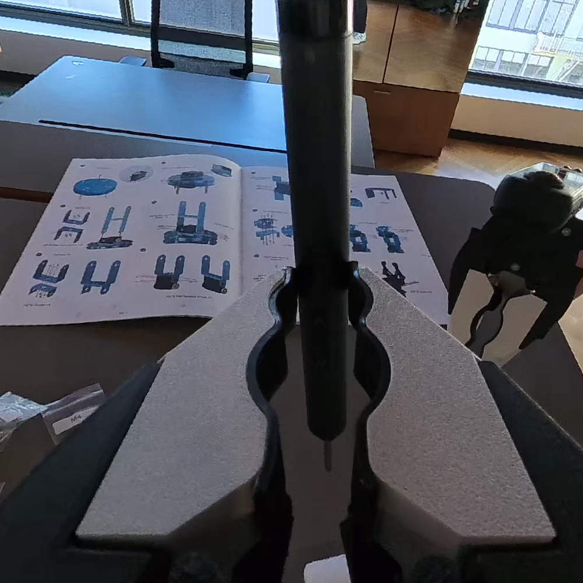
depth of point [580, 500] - 64 millimeters.
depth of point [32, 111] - 1603 millimeters.
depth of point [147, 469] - 74 millimeters.
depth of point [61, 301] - 424 millimeters.
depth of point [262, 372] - 98 millimeters.
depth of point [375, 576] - 260 millimeters.
